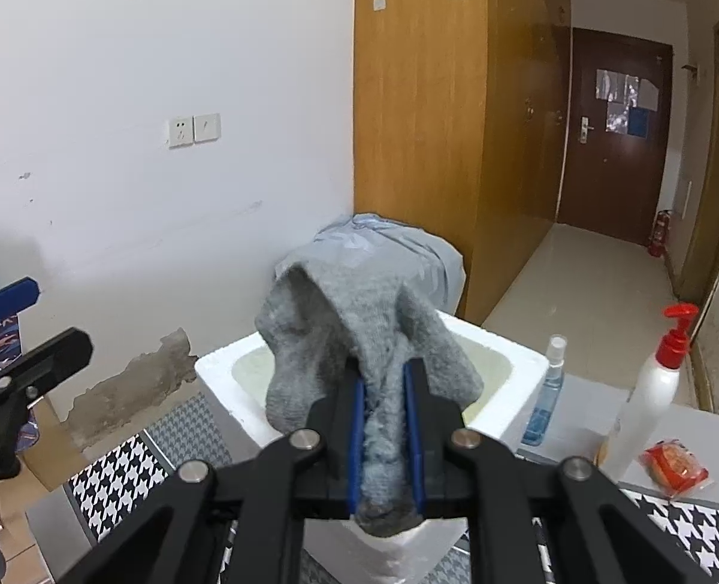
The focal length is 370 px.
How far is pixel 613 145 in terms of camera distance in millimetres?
2640

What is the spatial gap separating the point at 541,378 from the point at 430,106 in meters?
1.273

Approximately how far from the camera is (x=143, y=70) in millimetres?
731

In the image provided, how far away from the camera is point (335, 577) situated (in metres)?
0.223

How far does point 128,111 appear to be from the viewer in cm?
75.1

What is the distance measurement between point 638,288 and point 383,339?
2.807 metres

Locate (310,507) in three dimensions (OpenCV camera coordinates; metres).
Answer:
(-0.010, 0.044, 0.065)

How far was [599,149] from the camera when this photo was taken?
2.746 meters

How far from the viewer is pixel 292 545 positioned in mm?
51

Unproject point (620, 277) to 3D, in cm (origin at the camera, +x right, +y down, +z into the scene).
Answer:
(195.0, -8.9, 225.1)

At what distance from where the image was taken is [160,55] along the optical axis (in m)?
0.748

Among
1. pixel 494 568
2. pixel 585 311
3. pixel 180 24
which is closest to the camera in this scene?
pixel 494 568

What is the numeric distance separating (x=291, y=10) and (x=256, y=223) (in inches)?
31.36

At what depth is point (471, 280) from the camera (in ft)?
4.824

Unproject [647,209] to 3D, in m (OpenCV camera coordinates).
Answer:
(2.738, -0.760, 2.647)

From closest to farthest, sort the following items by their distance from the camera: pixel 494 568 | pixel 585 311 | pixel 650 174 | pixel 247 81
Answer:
pixel 494 568
pixel 247 81
pixel 585 311
pixel 650 174

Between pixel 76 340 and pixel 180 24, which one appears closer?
pixel 76 340

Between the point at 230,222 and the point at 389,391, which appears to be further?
the point at 230,222

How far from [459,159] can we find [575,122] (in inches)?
100.03

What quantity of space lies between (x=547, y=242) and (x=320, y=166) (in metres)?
2.279

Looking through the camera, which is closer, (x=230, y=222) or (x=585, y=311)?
(x=230, y=222)

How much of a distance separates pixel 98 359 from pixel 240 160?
77.9 cm

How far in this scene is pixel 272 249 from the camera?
53.15 inches
